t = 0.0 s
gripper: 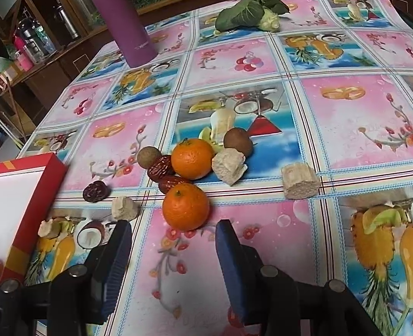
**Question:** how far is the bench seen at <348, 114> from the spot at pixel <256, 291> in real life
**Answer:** 19.6 cm

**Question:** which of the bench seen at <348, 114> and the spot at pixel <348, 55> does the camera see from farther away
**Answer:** the spot at pixel <348, 55>

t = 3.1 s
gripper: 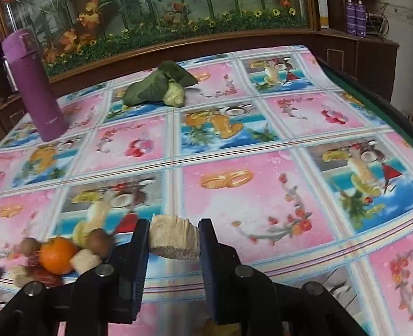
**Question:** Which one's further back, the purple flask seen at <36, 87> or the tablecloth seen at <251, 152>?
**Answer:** the purple flask

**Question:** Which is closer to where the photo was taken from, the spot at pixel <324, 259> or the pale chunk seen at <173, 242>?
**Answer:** the pale chunk seen at <173, 242>

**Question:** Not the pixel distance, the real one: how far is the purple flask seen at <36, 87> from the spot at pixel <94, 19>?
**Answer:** 95.5 cm

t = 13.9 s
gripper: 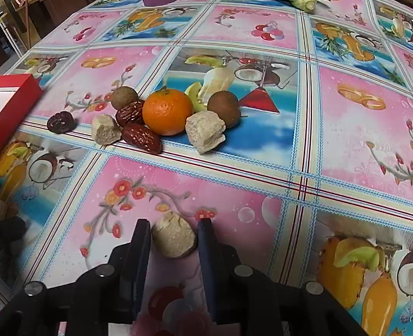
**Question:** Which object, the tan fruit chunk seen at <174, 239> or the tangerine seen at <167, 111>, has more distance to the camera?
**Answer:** the tangerine

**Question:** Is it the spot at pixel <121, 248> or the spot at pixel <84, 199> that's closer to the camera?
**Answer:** the spot at pixel <121, 248>

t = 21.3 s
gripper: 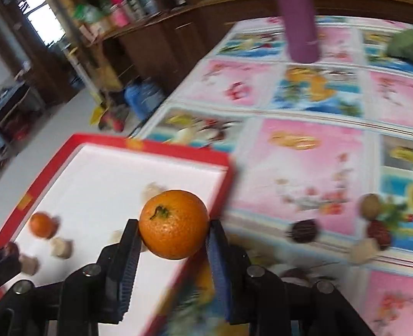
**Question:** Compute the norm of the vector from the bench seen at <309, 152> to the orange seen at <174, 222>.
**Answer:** 17.9 cm

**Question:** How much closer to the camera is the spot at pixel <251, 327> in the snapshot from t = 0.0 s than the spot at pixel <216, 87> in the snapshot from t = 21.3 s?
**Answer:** 24.8 cm

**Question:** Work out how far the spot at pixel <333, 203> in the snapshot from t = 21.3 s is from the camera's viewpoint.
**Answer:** 18.7 cm

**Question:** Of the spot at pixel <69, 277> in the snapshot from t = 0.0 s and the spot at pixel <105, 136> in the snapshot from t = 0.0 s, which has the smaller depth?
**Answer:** the spot at pixel <69, 277> in the snapshot from t = 0.0 s

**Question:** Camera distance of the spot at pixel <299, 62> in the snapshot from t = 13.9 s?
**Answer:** 20.8 cm

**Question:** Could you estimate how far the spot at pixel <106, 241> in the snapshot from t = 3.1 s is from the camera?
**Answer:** 17.7 cm

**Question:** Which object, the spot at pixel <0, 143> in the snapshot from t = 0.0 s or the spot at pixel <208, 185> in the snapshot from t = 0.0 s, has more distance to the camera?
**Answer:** the spot at pixel <0, 143> in the snapshot from t = 0.0 s

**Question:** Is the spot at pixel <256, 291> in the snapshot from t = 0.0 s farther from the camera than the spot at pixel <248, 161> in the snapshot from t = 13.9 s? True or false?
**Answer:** false

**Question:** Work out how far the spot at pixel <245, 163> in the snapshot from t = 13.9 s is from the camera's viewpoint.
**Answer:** 15.2 cm

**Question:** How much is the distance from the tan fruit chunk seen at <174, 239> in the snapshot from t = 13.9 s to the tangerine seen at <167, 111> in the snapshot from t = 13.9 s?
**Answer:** 8.0 cm

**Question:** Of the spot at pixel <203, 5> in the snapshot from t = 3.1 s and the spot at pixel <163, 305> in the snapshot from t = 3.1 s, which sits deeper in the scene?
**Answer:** the spot at pixel <203, 5> in the snapshot from t = 3.1 s

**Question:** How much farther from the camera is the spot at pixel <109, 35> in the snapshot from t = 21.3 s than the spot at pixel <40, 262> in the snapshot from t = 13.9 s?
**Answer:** 131.8 cm

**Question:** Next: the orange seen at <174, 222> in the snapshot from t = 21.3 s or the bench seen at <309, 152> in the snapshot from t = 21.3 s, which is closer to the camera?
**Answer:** the orange

